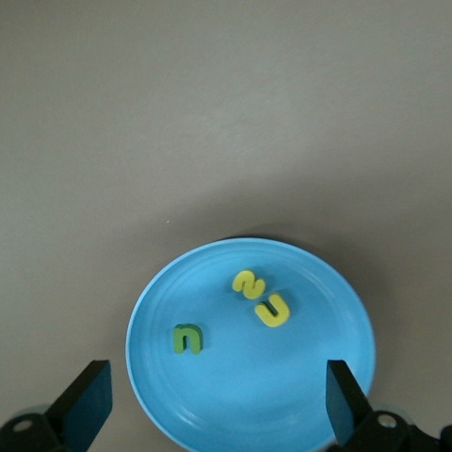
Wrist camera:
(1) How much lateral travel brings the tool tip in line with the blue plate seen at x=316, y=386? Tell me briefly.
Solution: Should be 7.2 cm to the right.
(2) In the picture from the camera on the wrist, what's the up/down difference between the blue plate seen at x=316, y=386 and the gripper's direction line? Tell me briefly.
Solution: Should be 8.1 cm down.
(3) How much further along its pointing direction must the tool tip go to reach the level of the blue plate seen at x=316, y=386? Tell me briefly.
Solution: Roughly 13.5 cm.
